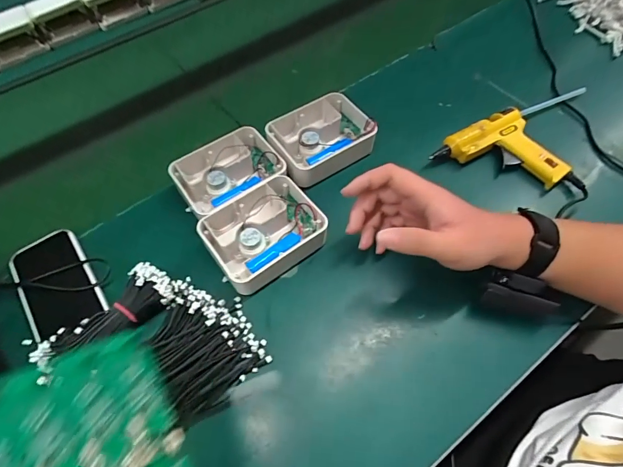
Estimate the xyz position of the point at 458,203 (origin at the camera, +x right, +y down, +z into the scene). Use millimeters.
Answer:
(137, -28, 352)

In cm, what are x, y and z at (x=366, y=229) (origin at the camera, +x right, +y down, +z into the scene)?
(6.0, -0.4, 41.1)

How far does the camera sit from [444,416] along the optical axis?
428 mm

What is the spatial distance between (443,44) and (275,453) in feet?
2.253

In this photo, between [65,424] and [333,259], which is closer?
[65,424]

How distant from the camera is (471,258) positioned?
13.59 inches

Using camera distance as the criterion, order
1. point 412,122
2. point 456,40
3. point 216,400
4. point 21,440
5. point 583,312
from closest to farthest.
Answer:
1. point 21,440
2. point 216,400
3. point 583,312
4. point 456,40
5. point 412,122

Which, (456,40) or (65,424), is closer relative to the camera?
(65,424)

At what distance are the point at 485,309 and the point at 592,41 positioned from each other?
56.4cm

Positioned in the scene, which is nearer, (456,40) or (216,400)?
(216,400)

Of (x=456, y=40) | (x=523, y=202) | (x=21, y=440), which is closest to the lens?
(x=21, y=440)

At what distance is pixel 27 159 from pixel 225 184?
0.318 meters

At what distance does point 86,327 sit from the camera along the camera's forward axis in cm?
35.4

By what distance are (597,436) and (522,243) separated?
0.637 feet

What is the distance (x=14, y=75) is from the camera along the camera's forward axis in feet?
2.281

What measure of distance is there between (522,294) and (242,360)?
0.946 feet

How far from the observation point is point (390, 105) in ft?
2.457

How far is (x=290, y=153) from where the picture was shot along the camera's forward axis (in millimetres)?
495

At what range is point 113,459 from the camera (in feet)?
0.668

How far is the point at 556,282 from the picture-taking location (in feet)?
1.271

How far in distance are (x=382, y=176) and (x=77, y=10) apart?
28.49 inches

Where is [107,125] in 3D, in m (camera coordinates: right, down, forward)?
(-0.326, -0.172, 0.579)

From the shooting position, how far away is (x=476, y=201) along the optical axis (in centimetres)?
50.4
